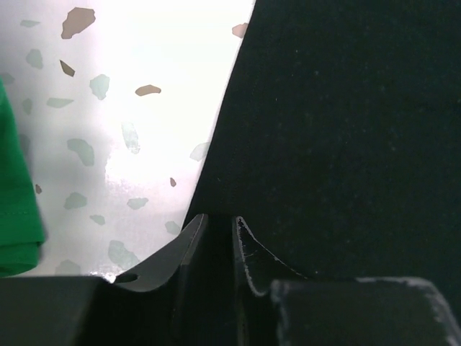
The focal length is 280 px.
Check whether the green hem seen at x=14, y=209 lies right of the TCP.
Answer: No
